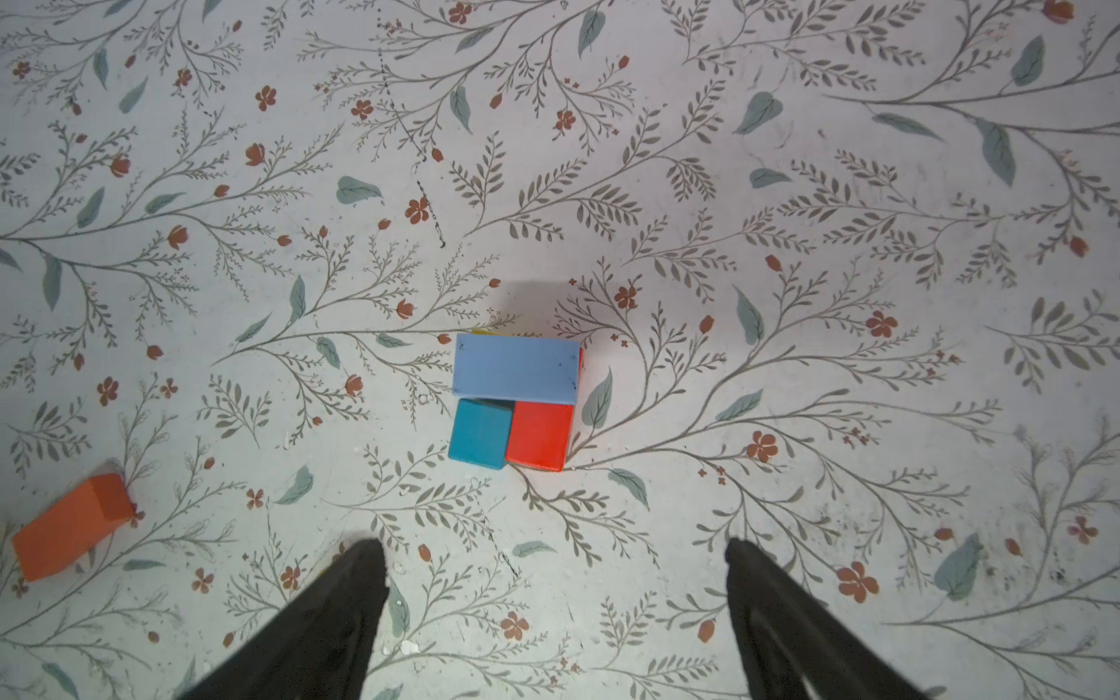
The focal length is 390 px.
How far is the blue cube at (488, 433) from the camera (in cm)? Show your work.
Actual span: about 2.9 cm
Edge pixels: (453, 428), (509, 437)
Apparent span = sqrt((509 - 453)^2 + (437 - 428)^2) = 57 px
Distance from the camera = focal length * actual span / apparent span = 390 * 2.9 / 57 = 19.8 cm
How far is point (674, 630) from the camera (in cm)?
20.6
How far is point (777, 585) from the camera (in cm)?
7.5
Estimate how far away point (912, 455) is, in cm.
20.5
